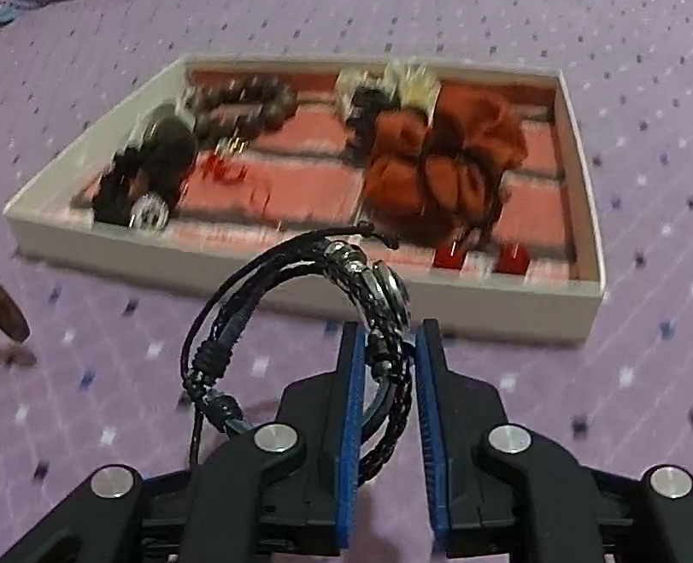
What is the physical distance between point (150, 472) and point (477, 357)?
14.4 cm

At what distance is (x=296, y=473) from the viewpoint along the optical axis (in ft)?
0.257

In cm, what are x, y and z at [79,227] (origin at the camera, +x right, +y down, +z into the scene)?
(-14.5, -2.5, 25.9)

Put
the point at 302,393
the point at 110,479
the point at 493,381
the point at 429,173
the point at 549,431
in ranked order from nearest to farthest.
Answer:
the point at 110,479
the point at 302,393
the point at 549,431
the point at 493,381
the point at 429,173

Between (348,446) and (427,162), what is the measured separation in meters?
0.210

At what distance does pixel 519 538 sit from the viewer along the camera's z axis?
65 millimetres

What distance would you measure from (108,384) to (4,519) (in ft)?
0.272

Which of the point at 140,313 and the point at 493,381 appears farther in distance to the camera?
the point at 140,313

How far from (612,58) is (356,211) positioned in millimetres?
357

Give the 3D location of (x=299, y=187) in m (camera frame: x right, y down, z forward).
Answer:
(-0.030, -0.059, 0.327)

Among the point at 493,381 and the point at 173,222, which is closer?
the point at 493,381

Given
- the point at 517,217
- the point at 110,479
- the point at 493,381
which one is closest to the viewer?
the point at 110,479

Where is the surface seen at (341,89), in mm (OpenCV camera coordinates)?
(-5, -147, 386)

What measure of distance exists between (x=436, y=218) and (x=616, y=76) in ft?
0.991

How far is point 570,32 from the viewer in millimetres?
517

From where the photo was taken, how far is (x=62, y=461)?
0.626 ft

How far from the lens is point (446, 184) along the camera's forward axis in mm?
265

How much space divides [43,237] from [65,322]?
0.197 feet

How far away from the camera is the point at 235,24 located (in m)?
0.606

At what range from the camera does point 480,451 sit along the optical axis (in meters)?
0.079

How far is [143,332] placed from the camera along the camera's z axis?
0.809ft

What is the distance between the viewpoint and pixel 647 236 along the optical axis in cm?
26.6

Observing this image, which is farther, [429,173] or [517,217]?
[517,217]
